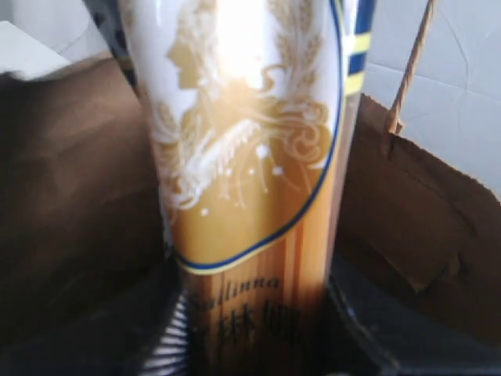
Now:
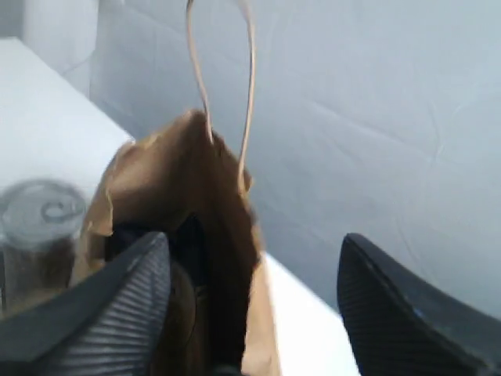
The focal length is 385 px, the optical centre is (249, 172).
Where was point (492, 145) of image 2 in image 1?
out of view
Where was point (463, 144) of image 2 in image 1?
[494, 81]
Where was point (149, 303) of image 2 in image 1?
on the gripper
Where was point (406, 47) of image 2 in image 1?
out of view
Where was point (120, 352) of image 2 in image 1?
on the gripper
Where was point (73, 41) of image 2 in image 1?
[67, 19]
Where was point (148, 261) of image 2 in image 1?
on the gripper
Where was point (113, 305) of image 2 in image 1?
on the gripper
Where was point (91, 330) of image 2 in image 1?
on the gripper
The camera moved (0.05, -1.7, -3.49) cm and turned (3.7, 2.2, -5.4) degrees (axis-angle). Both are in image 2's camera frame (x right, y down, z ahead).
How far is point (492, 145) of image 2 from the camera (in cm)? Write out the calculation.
In image 1: out of view, so can't triangulate
Depth ≈ 58.7 cm
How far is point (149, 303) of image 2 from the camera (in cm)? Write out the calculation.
In image 1: it moves with the camera, so can't triangulate
Depth ≈ 10.1 cm
